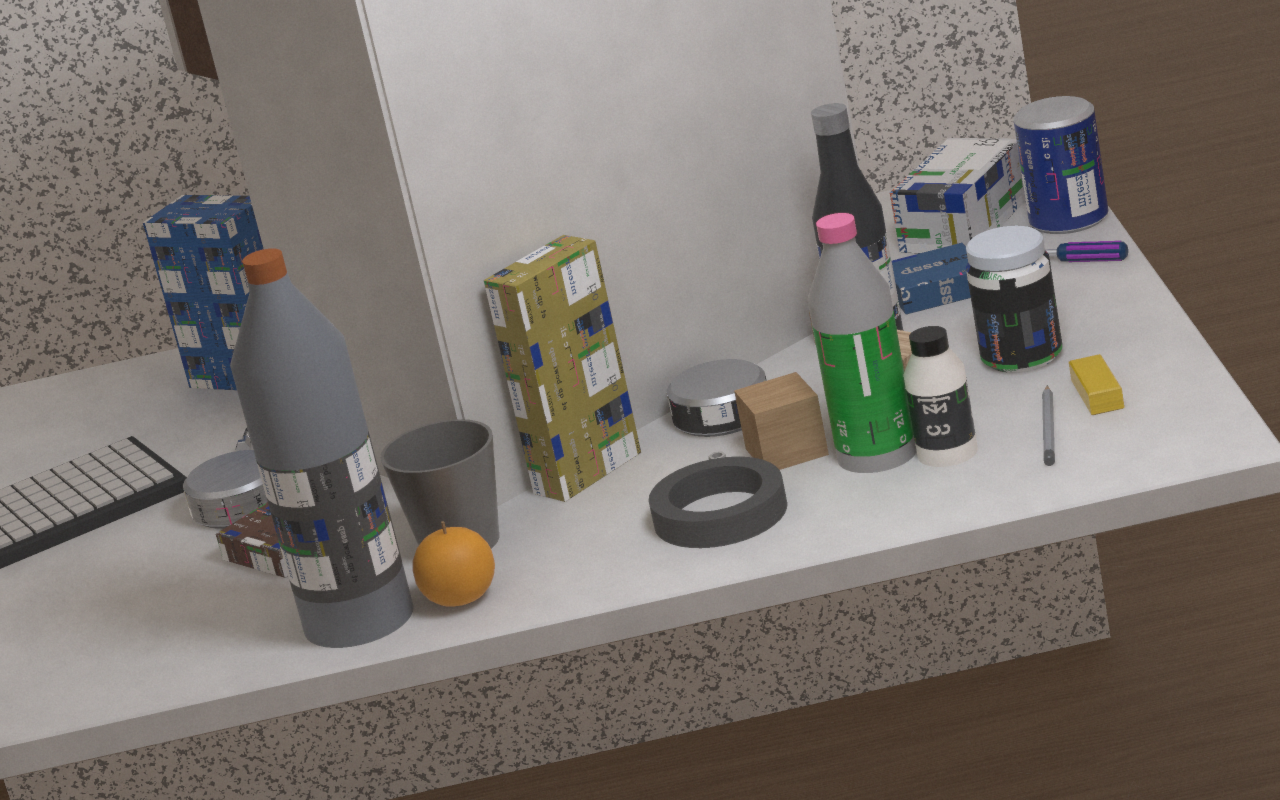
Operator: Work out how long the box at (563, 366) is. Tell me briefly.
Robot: Maybe 0.20 m.
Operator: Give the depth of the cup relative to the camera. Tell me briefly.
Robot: The depth is 2.38 m.
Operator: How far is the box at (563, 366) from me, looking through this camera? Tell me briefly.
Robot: Close to 2.46 m.
